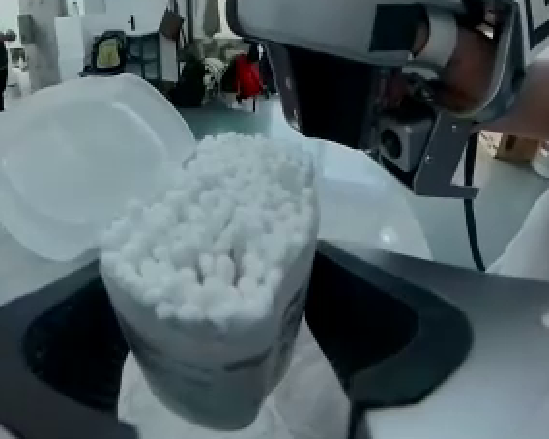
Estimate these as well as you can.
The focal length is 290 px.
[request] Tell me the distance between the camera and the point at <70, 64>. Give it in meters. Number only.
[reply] 2.56
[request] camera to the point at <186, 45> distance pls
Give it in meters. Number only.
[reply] 2.73
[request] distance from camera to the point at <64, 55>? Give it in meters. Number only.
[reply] 2.49
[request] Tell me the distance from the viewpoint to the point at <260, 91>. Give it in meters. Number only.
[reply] 2.73
